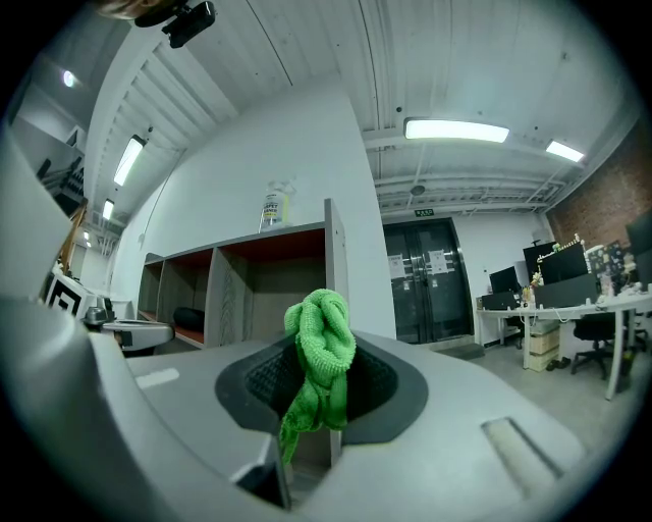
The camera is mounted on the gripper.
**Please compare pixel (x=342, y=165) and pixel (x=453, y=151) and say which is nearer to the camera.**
pixel (x=342, y=165)

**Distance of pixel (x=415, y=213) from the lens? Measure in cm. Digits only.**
228.0

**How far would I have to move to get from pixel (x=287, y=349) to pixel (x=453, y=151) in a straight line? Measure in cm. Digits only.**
260.4

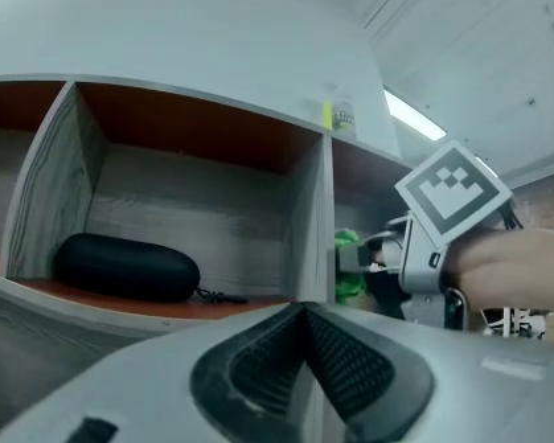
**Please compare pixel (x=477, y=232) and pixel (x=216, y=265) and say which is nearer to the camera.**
pixel (x=477, y=232)

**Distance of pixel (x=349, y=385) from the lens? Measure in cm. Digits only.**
7.0

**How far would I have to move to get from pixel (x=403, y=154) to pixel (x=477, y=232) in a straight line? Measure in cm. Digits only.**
336.7

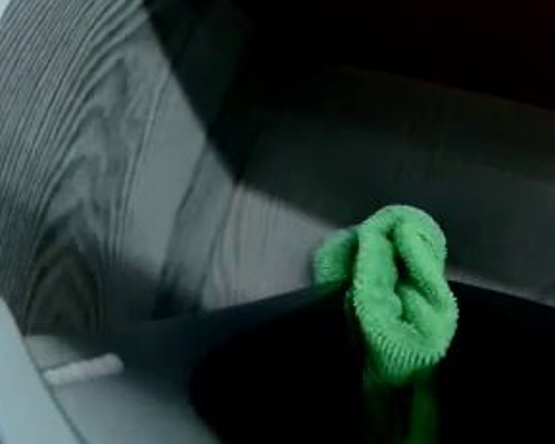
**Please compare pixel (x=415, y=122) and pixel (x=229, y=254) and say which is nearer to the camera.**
pixel (x=415, y=122)

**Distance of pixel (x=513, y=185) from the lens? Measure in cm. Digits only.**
9.5

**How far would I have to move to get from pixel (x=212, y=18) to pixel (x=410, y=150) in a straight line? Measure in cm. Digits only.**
11.3

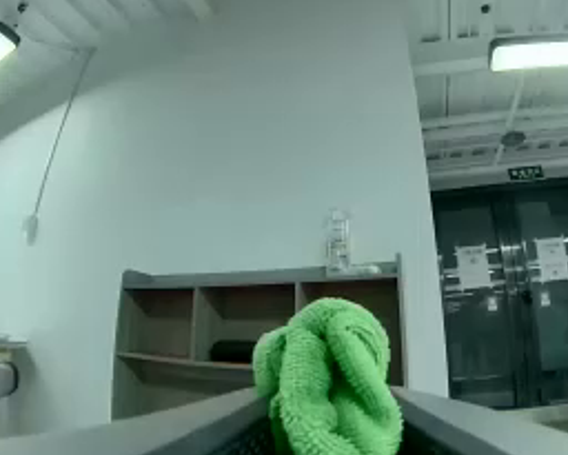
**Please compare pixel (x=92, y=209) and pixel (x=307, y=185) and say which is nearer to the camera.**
pixel (x=307, y=185)

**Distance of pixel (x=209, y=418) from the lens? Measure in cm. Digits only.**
7.6

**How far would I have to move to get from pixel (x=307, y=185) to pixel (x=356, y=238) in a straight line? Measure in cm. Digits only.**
24.5

